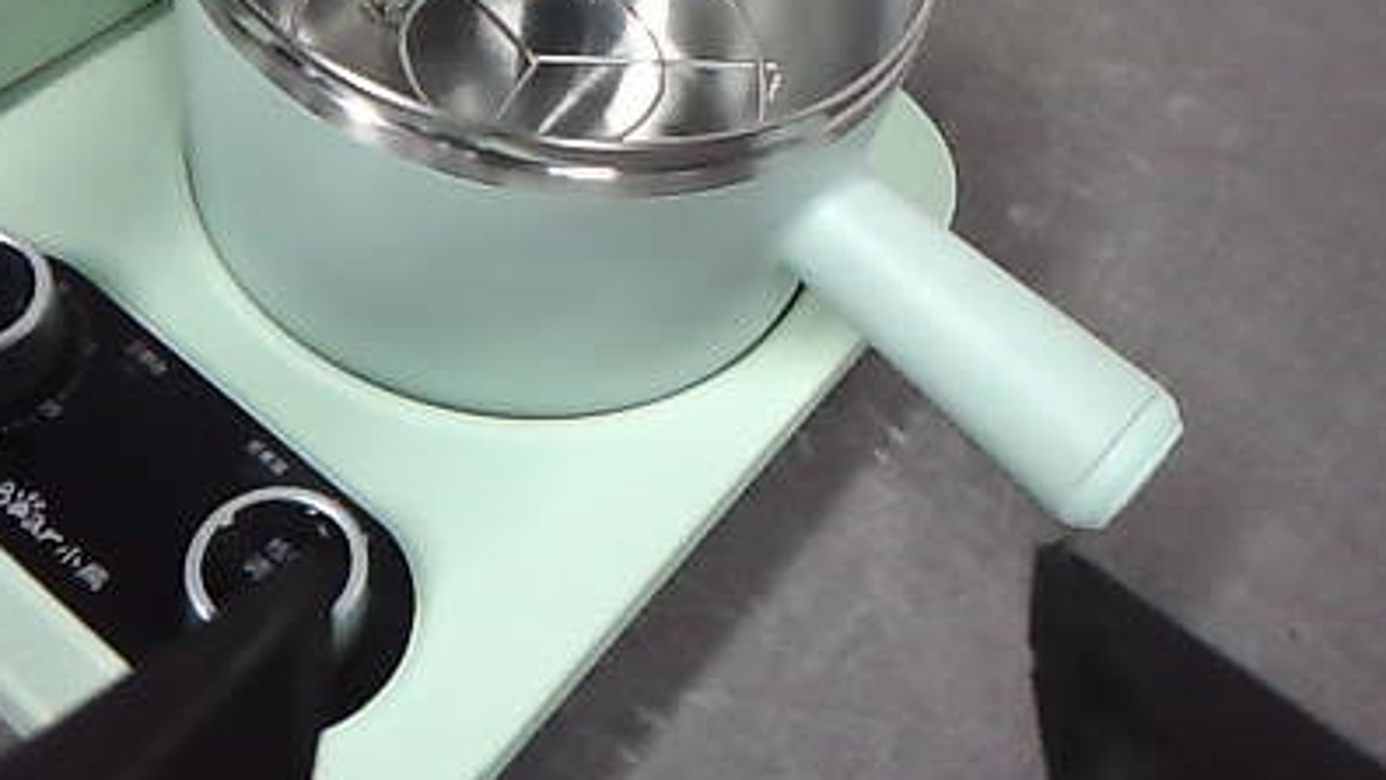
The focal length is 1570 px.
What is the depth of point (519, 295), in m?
0.303
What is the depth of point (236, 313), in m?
0.342
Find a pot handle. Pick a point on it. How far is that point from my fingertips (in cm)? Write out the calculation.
Where the fingertips would meet: pixel (691, 604), depth: about 12.3 cm
Pot handle: pixel (1065, 414), depth: about 29.3 cm
Ahead = object depth - fingertip depth = 29.3 - 12.3 = 17.0 cm
Right of the fingertips: about 7.1 cm
Down from the fingertips: about 0.5 cm
Total distance = sqrt(ahead^2 + right^2 + down^2) = sqrt(17.0^2 + 7.1^2 + 0.5^2) = 18.4 cm
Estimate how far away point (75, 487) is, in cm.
31.0
